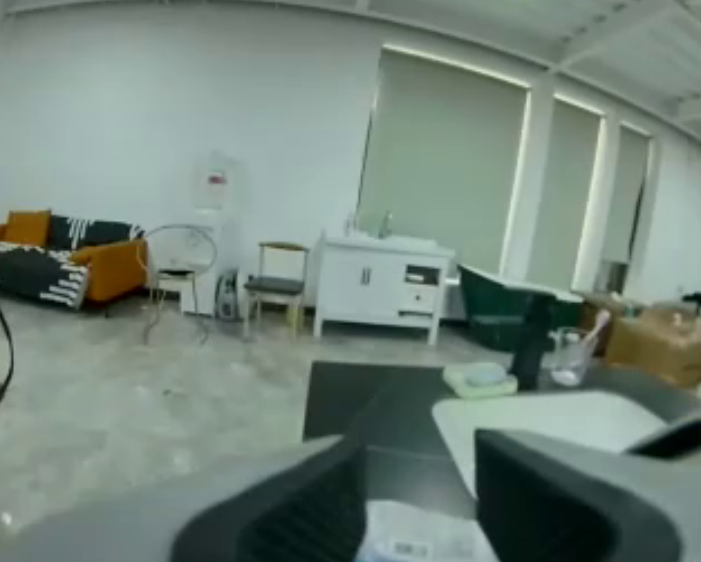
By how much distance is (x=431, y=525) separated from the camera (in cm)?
22.4

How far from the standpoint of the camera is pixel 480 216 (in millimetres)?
2974

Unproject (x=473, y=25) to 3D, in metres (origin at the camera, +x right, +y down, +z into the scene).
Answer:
(0.960, -2.150, 2.259)

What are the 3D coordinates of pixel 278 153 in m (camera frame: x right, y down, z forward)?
(-0.610, -1.045, 2.689)

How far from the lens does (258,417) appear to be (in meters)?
1.529

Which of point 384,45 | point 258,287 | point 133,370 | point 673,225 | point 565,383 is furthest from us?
point 673,225

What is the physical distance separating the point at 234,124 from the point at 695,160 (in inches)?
204.76

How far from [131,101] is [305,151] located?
160.1 centimetres

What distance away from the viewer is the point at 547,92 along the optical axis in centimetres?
262.5

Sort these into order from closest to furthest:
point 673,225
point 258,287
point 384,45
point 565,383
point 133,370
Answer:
point 565,383, point 133,370, point 258,287, point 384,45, point 673,225

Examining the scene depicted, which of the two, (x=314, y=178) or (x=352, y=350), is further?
(x=314, y=178)

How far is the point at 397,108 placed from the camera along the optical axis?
2.696m

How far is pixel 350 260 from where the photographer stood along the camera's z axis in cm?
241.5

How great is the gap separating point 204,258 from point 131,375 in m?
1.112

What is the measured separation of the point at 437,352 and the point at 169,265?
2.350m

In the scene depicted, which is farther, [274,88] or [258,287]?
[274,88]

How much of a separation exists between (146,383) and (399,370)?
1601mm

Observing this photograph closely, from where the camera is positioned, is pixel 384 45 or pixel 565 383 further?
pixel 384 45

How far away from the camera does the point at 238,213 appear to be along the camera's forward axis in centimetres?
277.5

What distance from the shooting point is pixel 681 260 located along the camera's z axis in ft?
9.748

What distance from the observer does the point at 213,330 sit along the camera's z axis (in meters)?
2.408

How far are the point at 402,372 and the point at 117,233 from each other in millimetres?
2983

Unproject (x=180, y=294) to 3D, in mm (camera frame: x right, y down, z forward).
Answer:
(-1466, 122, 2825)
